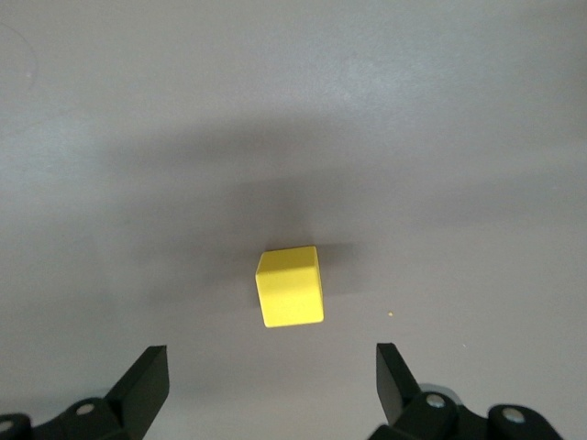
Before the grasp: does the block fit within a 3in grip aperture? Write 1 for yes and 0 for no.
1
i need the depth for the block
11.1in
